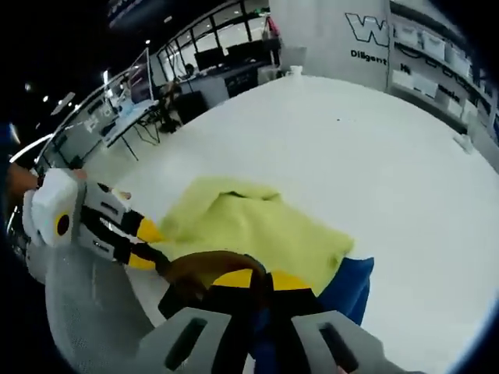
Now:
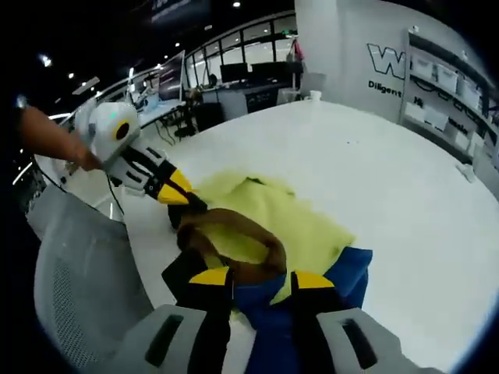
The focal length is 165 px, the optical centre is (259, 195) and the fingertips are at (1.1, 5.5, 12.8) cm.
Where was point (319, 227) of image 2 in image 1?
[312, 236]
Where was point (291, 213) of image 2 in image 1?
[279, 223]
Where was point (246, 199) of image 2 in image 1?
[225, 216]
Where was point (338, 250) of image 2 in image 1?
[337, 261]
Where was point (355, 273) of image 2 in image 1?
[356, 285]
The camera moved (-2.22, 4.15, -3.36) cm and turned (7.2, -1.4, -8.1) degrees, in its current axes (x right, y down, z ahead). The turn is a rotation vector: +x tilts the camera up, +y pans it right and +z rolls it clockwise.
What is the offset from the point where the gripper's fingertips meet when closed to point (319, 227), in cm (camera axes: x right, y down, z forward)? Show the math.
In image 1: (312, 236)
Lens distortion: small
Without the rotation = (312, 236) rotated by (-7.2, 1.4, 8.1) degrees = (311, 267)
Disparity in y = 267 - 227 = 40 px
Pixels from centre = 267 - 195 = 72 px
Depth = (focal length * move down - pixels from centre * move ahead) / disparity = (165 * 4.15 - 72 * (-3.36)) / 40 = (684.75 - (-241.92)) / 40 = 926.67 / 40 = 23.2 cm
Right of the camera ~ 9.0 cm
Down from the camera ~ 4.8 cm
Offset = (right, down, depth) - fingertips = (9.0, 4.8, 23.2) - (1.1, 5.5, 12.8) = (7.9, -0.7, 10.4) cm
Would the fingertips close on that exact spot? no
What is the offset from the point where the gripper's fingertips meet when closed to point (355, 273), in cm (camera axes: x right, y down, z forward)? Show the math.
In image 1: (356, 285)
Lens distortion: too large to triangulate
Depth by eye ~ 14.7 cm
Right of the camera ~ 10.7 cm
Down from the camera ~ 8.7 cm
Offset = (right, down, depth) - fingertips = (10.7, 8.7, 14.7) - (1.1, 5.5, 12.8) = (9.6, 3.2, 1.9) cm
Would the fingertips close on that exact spot? no
